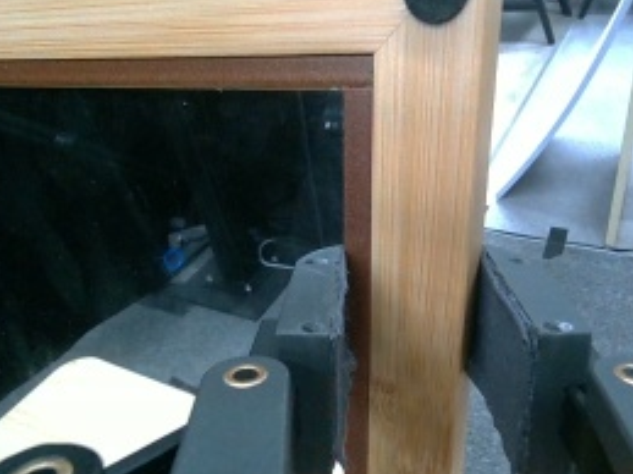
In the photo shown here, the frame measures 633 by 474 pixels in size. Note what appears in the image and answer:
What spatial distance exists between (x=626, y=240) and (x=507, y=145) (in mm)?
648

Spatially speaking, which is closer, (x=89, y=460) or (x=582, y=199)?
(x=89, y=460)

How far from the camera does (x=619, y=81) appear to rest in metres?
2.123

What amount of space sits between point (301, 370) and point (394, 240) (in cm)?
2.8

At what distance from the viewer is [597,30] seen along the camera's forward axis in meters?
2.649

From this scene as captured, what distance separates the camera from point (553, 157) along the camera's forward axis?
1.770 metres

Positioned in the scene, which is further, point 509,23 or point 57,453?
point 509,23

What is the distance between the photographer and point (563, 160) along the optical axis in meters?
1.746

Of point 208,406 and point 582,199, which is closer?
point 208,406

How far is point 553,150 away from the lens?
1807 mm

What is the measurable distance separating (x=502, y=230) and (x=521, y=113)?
0.798 m

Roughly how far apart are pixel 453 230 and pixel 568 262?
1413mm

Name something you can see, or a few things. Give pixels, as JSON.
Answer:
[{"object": "upright glass lid", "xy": [414, 186]}]

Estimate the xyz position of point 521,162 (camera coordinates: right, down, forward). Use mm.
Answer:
(634, -230, 1593)

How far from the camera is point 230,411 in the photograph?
2.48 inches

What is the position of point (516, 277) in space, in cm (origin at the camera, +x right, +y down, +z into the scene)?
(3.3, 0.7, 8.5)

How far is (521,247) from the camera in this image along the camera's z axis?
143.0 centimetres

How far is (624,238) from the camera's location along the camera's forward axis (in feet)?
4.488
